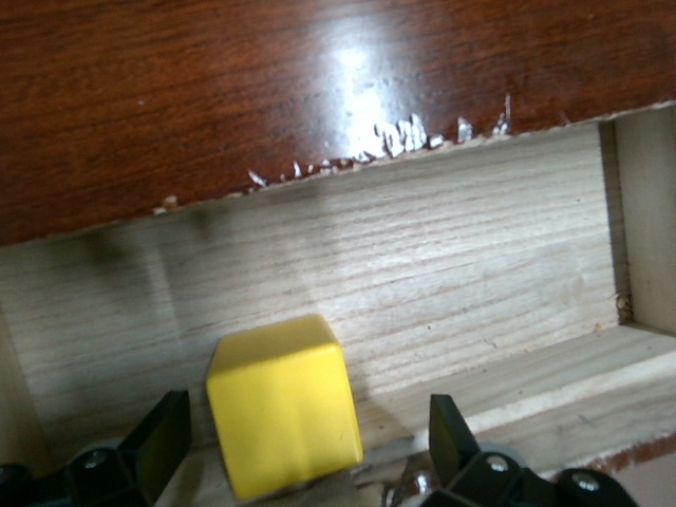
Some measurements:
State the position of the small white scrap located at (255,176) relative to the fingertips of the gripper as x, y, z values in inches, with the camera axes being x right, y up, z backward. (-0.4, 3.1, 2.4)
